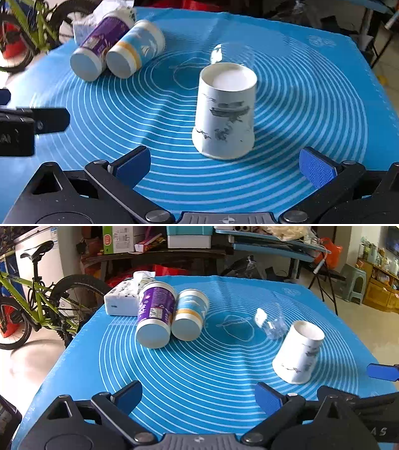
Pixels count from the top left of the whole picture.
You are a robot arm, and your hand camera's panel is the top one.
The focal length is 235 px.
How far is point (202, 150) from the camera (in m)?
0.228
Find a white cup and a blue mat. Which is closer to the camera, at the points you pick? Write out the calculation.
White cup: pixel (224, 110), depth ≈ 20.0 cm
Blue mat: pixel (307, 94), depth ≈ 33.0 cm
Compare the depths: 20.0 < 33.0
Answer: white cup
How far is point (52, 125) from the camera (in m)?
0.124
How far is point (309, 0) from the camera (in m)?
1.105
